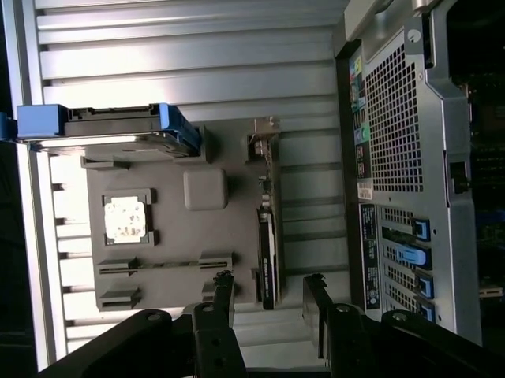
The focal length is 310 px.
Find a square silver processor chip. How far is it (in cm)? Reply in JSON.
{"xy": [125, 212], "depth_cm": 33.5}
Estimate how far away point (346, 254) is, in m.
0.357
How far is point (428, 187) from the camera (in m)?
0.210
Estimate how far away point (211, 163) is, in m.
0.347
